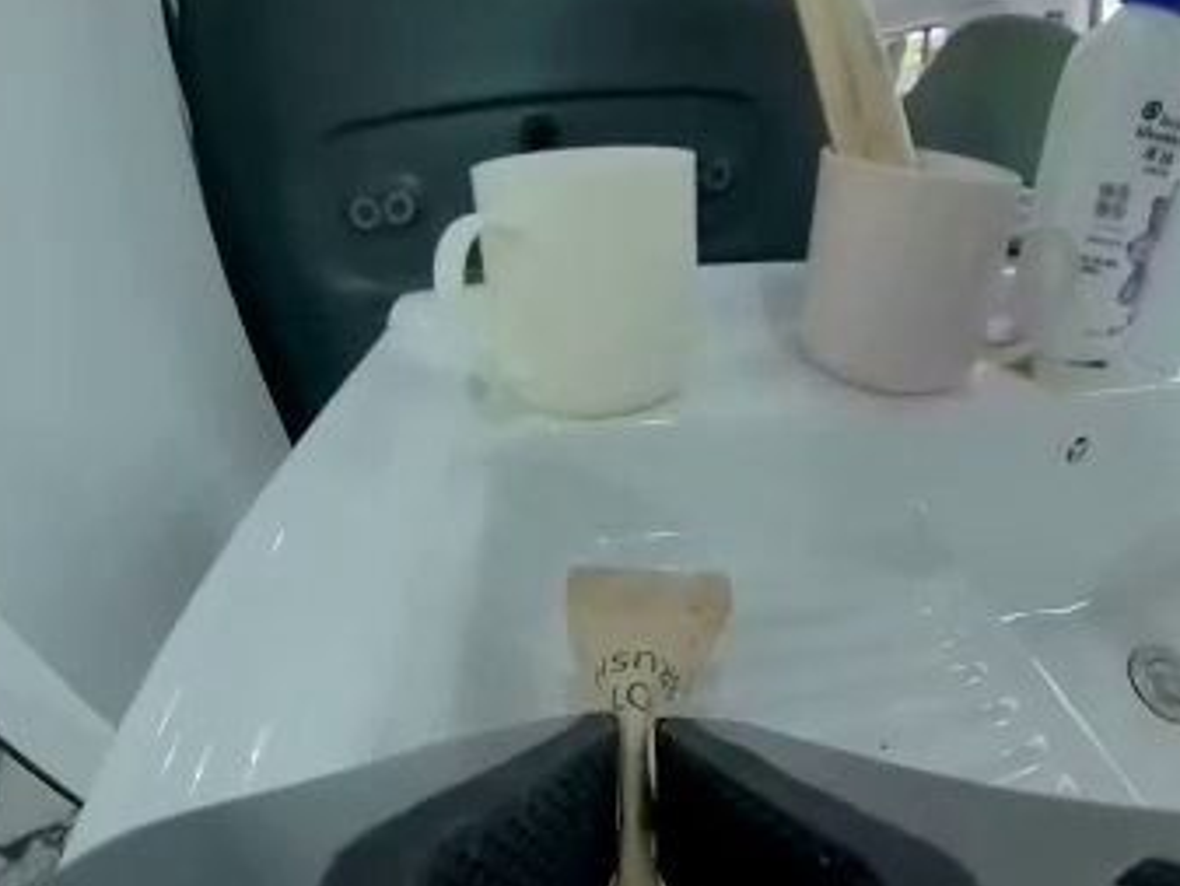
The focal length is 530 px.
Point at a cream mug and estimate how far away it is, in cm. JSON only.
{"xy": [593, 281], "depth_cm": 17.7}
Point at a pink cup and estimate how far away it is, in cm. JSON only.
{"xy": [912, 274], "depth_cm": 18.4}
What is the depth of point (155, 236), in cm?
21.9
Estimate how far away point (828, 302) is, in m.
0.21
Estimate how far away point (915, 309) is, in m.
0.19
